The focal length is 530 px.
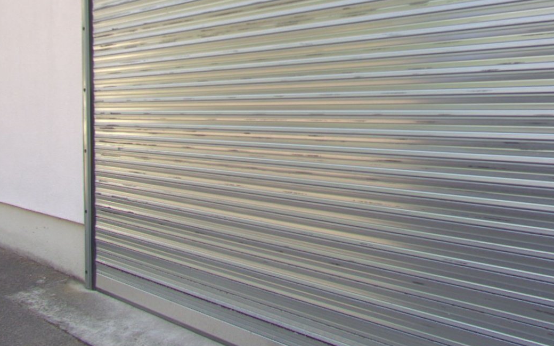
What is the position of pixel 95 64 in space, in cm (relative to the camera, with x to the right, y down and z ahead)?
(-148, -86, 425)

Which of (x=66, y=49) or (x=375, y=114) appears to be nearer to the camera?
(x=375, y=114)

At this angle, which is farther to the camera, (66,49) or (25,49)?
(25,49)

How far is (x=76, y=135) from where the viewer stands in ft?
14.6

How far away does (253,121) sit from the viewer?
3147 millimetres

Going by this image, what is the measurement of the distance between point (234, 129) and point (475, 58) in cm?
150

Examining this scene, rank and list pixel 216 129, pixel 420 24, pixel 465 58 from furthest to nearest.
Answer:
1. pixel 216 129
2. pixel 420 24
3. pixel 465 58

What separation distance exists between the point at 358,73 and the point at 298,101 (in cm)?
40

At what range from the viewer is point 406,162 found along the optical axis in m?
2.48

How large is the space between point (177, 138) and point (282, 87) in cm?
101

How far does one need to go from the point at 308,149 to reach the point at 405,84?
0.66 metres

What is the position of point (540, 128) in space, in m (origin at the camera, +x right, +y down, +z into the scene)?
(1.05, -0.18, 2.12)

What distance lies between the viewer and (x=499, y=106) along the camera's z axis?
220cm

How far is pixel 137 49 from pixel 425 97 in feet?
7.66

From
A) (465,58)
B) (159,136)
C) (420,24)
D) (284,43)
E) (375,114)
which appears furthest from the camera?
(159,136)

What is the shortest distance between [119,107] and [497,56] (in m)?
2.86

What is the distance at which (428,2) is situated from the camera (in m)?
2.37

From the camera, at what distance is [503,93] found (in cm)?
218

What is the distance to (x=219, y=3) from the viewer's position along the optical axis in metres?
3.23

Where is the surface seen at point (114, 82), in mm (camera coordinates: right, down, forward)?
(-1264, -693, 4092)

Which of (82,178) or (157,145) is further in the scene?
(82,178)

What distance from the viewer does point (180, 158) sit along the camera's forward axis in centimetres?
358

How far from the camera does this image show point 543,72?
2074 millimetres
